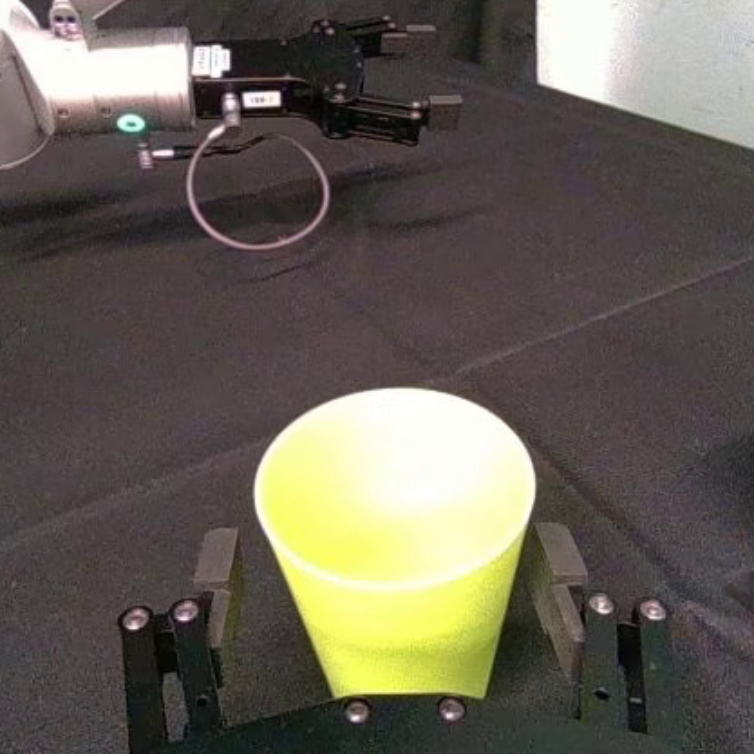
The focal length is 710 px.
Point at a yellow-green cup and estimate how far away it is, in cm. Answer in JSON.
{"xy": [396, 492], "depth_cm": 19.6}
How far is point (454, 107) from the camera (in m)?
0.386
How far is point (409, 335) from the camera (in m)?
0.359
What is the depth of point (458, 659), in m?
0.158
